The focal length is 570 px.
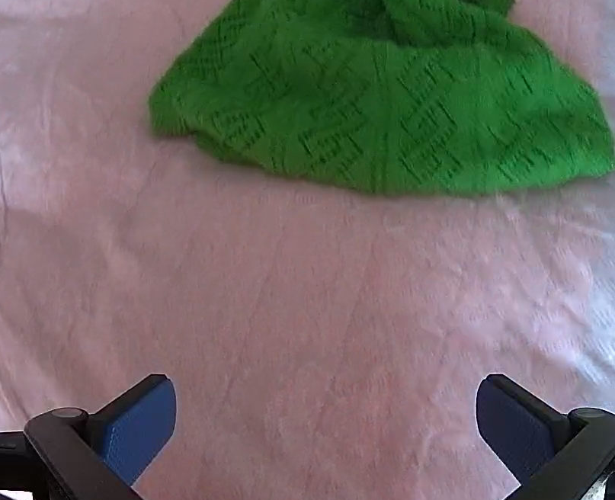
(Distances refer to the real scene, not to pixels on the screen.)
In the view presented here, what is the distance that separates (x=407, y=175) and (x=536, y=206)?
10.9 centimetres

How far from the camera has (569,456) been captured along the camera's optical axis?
7.7 centimetres

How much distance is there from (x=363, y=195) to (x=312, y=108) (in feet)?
0.277

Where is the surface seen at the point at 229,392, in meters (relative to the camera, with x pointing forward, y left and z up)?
(0.393, 0.056, -0.101)

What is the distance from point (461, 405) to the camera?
0.373 m

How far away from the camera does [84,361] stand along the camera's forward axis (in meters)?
0.412

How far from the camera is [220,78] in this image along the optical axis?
51.5cm

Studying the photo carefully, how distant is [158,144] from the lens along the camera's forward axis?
49.9 centimetres

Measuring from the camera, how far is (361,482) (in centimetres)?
35.9

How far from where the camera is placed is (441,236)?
1.386ft

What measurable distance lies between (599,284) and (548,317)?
5.2cm

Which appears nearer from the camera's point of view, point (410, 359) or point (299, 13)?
point (410, 359)

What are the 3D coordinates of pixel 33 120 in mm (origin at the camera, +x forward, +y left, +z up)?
(532, 285, 133)

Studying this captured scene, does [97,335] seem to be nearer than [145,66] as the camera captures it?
Yes

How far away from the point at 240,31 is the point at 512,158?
299 mm

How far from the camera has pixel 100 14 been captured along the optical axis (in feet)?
1.956

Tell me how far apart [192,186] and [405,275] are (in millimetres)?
192

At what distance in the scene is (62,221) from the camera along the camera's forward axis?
1.555 feet

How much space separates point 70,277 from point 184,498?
0.204 metres

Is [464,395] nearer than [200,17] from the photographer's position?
Yes

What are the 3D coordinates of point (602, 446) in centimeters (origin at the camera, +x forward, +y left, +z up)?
(7.9, -4.7, -3.2)
